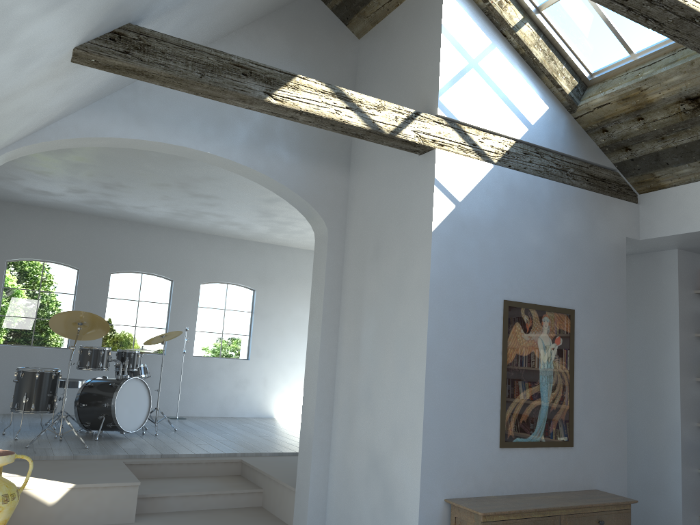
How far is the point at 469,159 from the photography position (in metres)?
4.41

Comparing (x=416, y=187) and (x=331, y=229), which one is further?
(x=331, y=229)

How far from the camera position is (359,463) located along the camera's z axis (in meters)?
4.60

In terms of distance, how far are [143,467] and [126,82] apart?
3600 mm

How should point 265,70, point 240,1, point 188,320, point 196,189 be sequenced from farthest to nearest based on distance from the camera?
1. point 188,320
2. point 196,189
3. point 240,1
4. point 265,70

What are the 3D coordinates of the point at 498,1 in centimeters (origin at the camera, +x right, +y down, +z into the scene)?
(112, -197, 458)

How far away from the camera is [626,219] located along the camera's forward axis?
17.1ft

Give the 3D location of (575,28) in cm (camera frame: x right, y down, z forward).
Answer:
(174, -181, 468)

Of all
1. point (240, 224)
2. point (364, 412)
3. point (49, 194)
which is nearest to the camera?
point (364, 412)

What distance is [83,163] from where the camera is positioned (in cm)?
649

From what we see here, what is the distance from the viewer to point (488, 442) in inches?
166

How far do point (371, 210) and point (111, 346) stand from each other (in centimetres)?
593

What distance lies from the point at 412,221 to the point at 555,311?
1.34 m

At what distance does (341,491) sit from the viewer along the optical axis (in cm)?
478

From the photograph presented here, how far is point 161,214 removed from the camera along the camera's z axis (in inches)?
346

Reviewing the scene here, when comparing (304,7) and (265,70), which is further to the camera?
(304,7)

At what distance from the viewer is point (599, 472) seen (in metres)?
4.73

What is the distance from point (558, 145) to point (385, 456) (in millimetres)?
2785

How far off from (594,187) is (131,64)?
12.2 feet

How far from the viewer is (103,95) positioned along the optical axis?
14.3 ft

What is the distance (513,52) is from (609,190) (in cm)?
145

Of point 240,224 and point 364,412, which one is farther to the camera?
point 240,224

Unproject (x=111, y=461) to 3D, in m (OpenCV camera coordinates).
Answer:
(-2.24, 1.88, 5.71)
